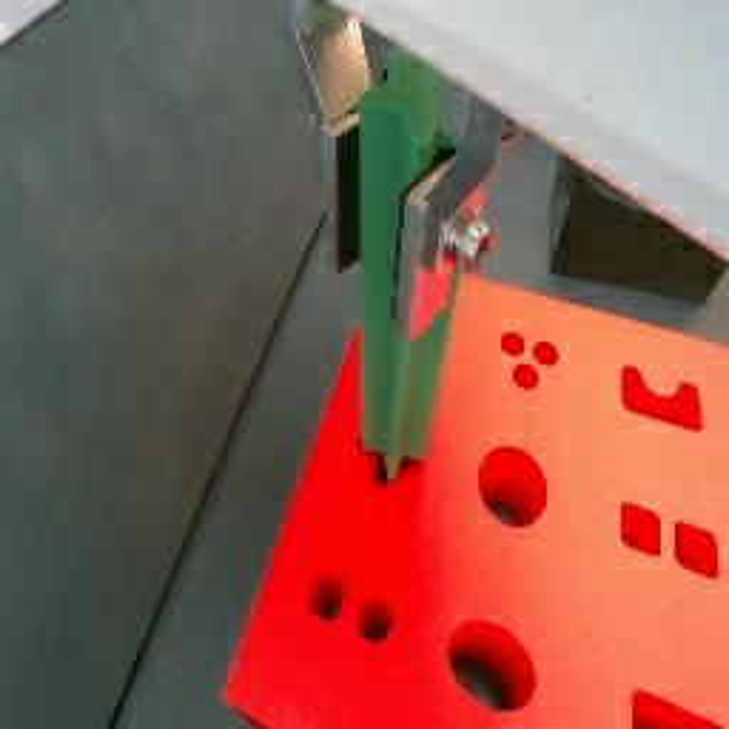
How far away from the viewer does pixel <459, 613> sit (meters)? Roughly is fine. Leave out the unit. 0.21
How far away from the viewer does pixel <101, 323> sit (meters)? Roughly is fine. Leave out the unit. 0.26
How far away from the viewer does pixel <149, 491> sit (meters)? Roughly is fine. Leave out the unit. 0.27
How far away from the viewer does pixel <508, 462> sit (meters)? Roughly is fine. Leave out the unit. 0.25
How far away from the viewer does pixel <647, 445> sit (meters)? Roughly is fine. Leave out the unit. 0.24
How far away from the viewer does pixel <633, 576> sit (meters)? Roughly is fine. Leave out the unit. 0.21
